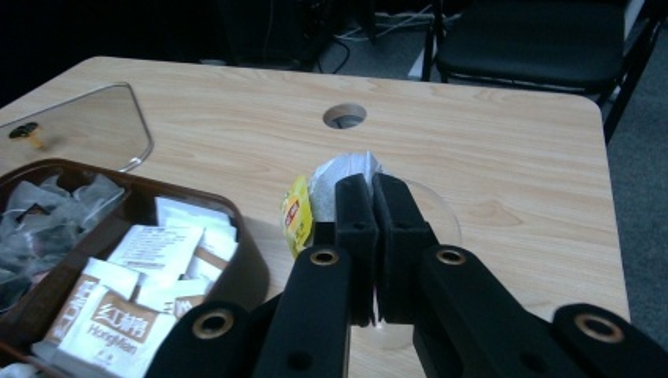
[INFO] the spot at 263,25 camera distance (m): 1.54
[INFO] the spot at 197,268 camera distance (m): 0.24
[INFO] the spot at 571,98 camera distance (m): 0.35
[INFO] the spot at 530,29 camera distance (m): 0.82
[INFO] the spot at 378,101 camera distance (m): 0.40
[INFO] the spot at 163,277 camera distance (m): 0.23
